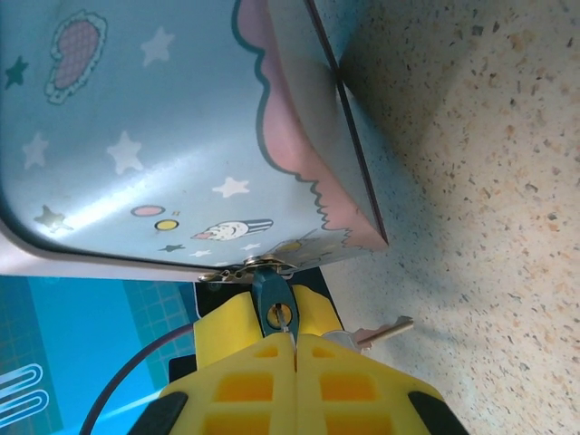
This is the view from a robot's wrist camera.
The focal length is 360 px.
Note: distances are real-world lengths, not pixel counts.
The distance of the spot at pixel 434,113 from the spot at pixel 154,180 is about 12 cm.
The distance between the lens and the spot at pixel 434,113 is 15 cm.
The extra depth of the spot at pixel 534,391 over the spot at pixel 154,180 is 9 cm.
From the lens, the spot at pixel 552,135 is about 10 cm away.
